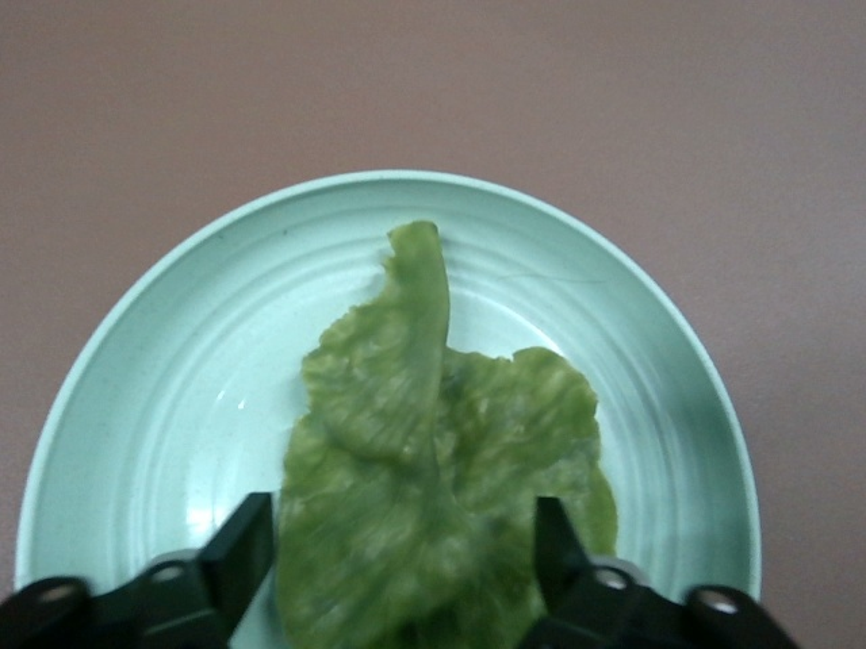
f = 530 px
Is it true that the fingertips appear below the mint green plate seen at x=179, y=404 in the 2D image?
yes
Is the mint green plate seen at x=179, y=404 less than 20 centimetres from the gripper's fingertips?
yes
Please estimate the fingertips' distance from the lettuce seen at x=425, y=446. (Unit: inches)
1.3 inches
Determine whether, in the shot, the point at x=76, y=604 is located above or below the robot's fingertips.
below
